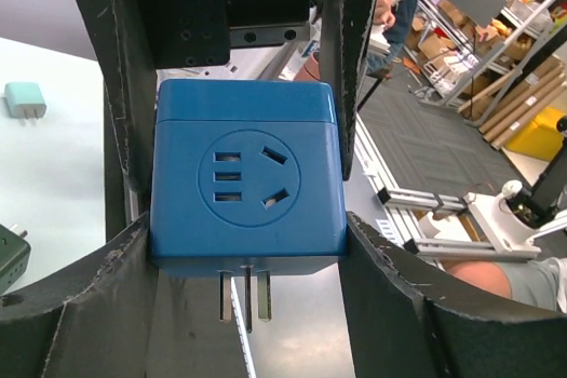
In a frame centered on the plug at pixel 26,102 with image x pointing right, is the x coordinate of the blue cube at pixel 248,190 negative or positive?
positive
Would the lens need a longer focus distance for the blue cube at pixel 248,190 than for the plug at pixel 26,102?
no
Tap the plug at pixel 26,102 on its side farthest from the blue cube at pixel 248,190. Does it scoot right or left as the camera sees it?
right
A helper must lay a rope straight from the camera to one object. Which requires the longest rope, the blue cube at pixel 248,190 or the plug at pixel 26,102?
the plug
